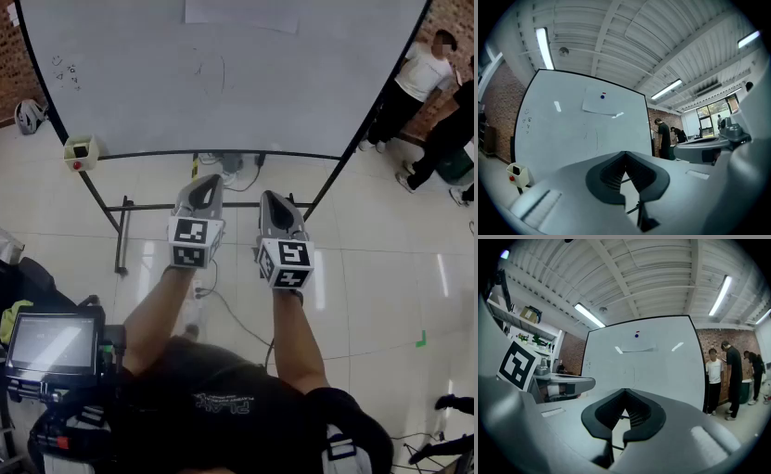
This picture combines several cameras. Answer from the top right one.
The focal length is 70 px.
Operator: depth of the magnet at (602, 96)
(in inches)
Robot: about 20.5 inches
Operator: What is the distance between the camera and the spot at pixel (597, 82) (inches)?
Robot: about 20.6 inches
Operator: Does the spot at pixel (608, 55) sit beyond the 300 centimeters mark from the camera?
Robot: no
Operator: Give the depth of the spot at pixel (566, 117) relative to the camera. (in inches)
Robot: about 13.7 inches
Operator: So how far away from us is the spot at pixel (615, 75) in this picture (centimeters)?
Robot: about 181.2 centimeters
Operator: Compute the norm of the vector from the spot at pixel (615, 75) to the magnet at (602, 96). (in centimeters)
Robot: about 167.1 centimeters
